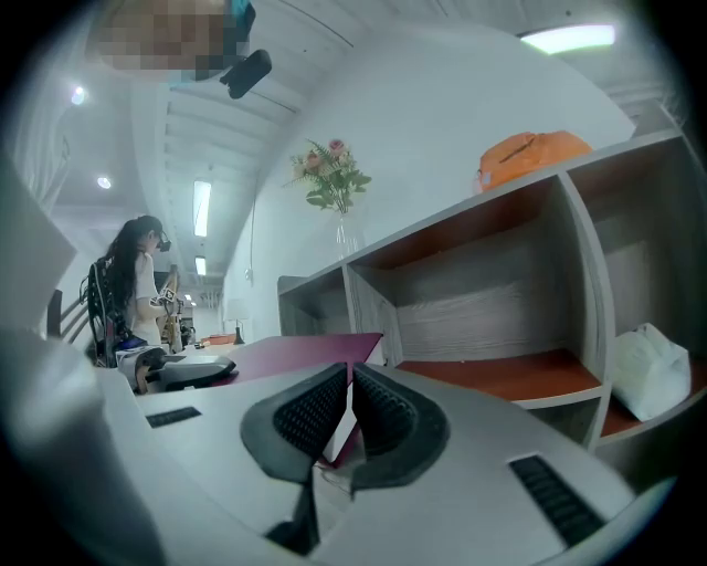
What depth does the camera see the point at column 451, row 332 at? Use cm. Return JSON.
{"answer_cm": 27.2}
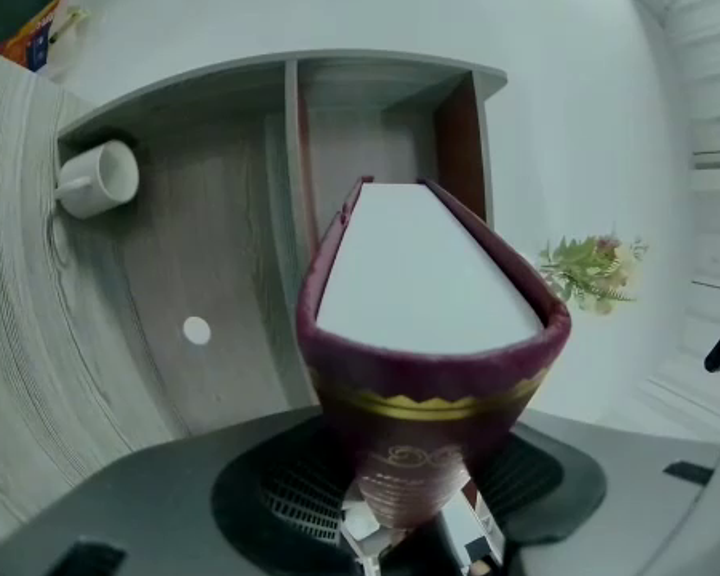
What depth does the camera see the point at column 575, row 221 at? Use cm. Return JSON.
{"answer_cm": 40.6}
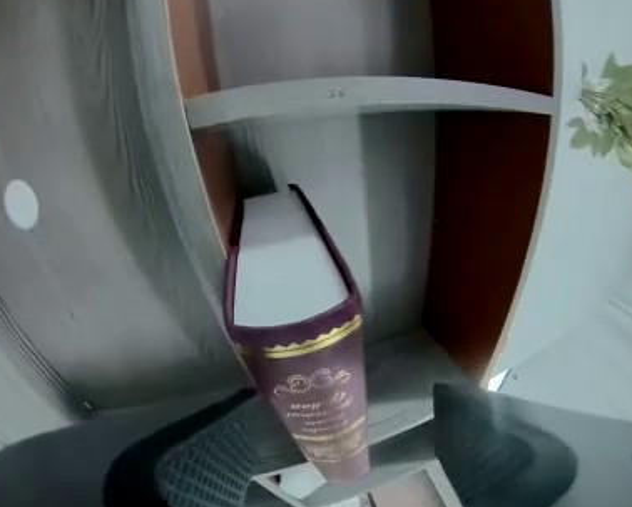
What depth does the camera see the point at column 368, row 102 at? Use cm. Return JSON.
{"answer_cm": 9.8}
